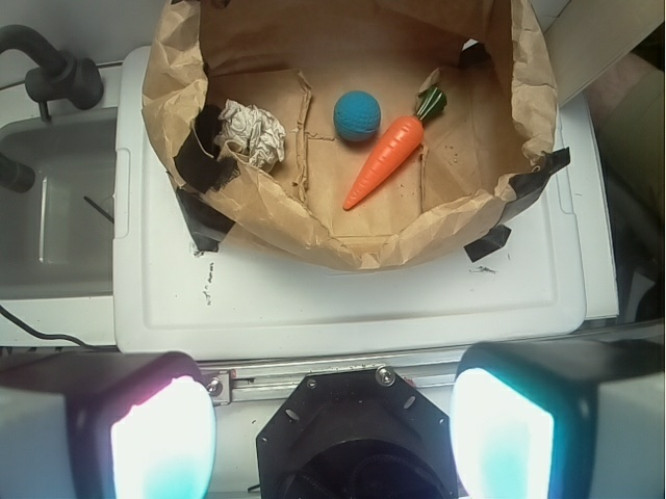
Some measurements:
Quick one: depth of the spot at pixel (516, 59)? 19.2 centimeters.
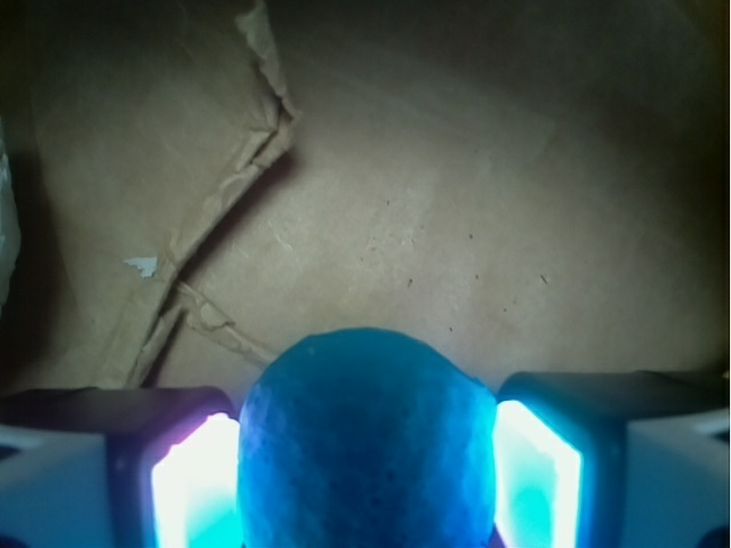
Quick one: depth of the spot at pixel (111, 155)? 7.3 centimeters.
